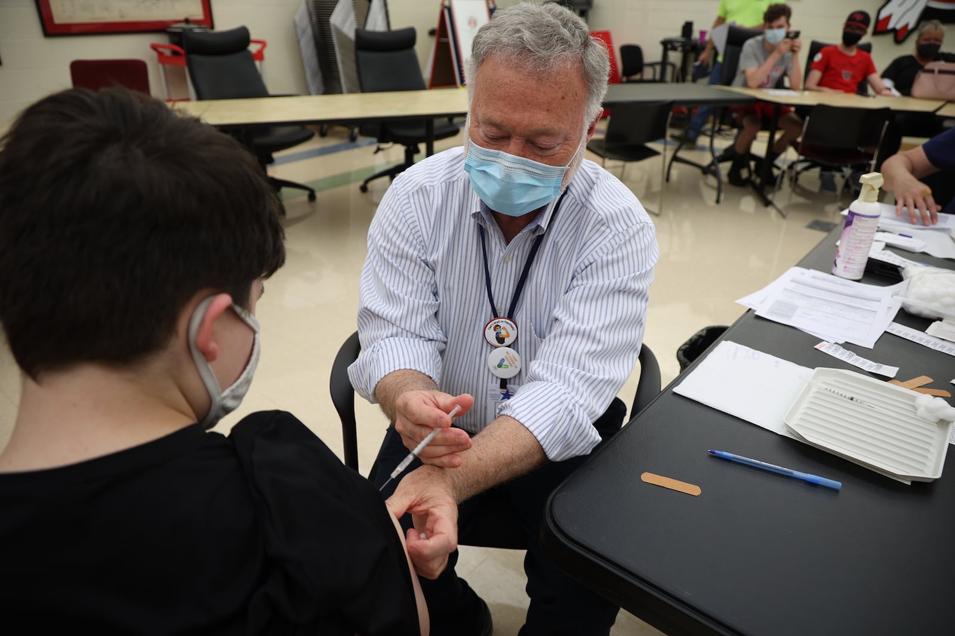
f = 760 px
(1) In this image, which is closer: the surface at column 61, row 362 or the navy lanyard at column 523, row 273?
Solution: surface at column 61, row 362
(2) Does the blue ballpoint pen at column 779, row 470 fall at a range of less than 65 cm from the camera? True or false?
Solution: false
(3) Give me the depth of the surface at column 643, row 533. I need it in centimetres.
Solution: 76.9
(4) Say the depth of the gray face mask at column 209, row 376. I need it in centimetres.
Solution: 66.8
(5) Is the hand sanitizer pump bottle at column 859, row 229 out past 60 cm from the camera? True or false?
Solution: true
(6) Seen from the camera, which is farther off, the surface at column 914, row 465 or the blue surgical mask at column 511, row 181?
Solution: blue surgical mask at column 511, row 181
